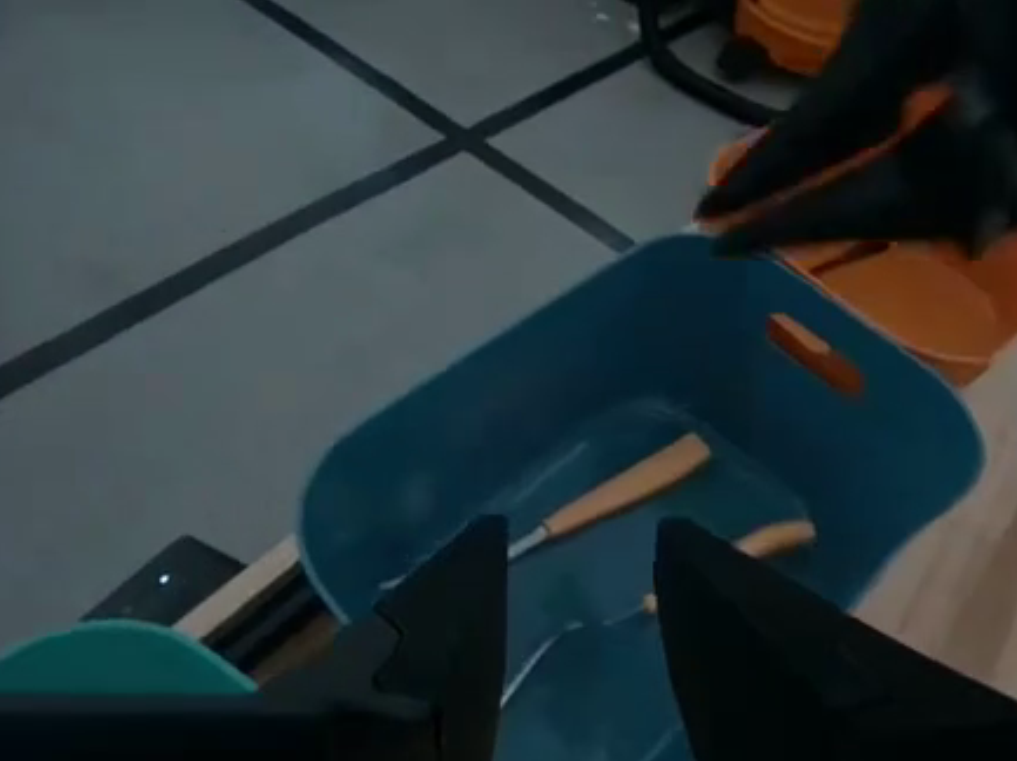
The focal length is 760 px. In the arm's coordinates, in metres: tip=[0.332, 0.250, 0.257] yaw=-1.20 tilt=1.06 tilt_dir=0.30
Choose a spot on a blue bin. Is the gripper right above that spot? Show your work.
Blue bin: at (644, 362)
Going straight down, the gripper lands: below the picture
Offset right in the picture ≈ 0.082 m
Offset up in the picture ≈ 0.255 m
Picture right, in the arm's axes = (cos(yaw), sin(yaw)) = (cos(-1.20), sin(-1.20)) = (0.362, -0.932)
Picture up, in the arm's axes = (-sin(yaw), cos(yaw)) = (0.932, 0.362)
Move = offset right · picture right + offset up · picture up = 0.082 · (0.362, -0.932) + 0.255 · (0.932, 0.362) = (0.267, 0.016) m
Goal = tip + move = (0.332, 0.250) + (0.267, 0.016) = (0.599, 0.266) m
Length of the move = √(0.267² + 0.016²) = 0.267 m
Lined up (within 0.02 m)? 0.267 ≥ 0.02, so no
